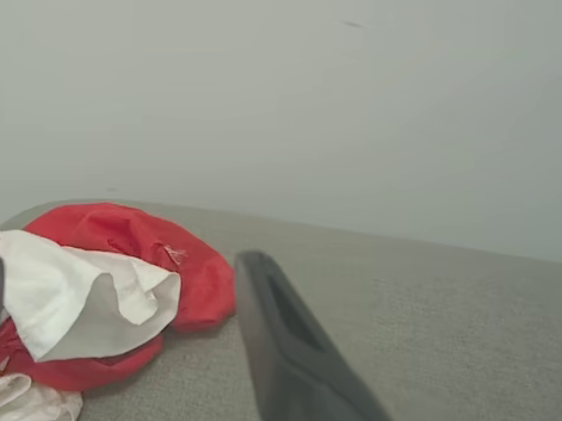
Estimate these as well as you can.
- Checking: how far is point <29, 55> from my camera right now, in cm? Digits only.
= 69.7
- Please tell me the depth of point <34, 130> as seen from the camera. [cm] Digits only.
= 73.4
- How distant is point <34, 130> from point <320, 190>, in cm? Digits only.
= 38.0
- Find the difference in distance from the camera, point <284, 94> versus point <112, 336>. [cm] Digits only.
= 39.6
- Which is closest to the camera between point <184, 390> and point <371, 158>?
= point <184, 390>
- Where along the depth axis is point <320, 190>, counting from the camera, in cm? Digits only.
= 72.3
